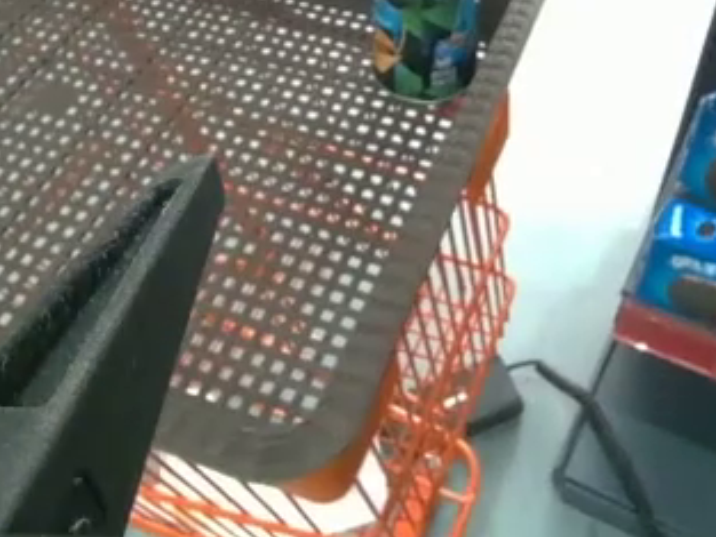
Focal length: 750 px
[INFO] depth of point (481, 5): 43.5 centimetres
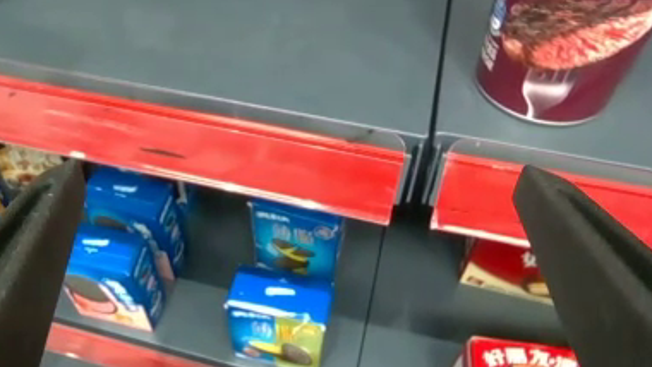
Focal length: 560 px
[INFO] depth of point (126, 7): 35.1 centimetres
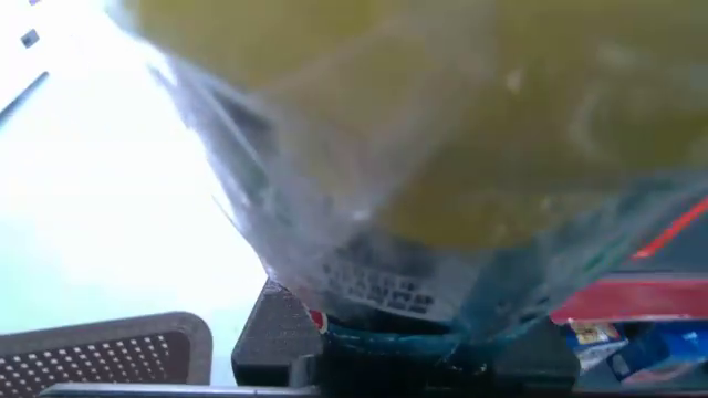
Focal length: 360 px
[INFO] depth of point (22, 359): 29.5 centimetres
